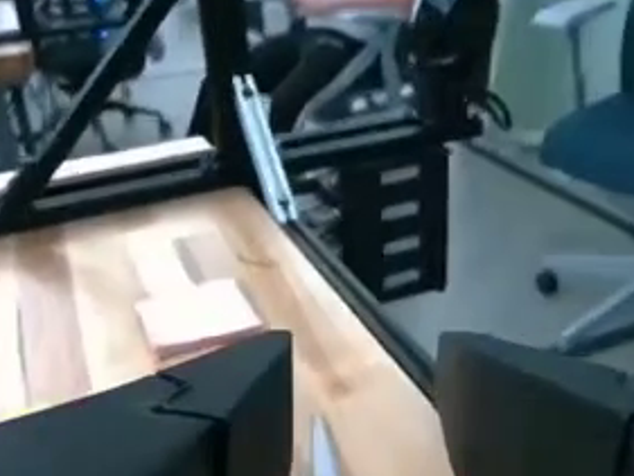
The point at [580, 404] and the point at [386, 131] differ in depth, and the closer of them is the point at [580, 404].
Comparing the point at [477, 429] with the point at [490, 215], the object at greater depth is the point at [490, 215].
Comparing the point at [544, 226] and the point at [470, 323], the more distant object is the point at [544, 226].
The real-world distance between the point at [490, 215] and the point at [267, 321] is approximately 82.5 in.
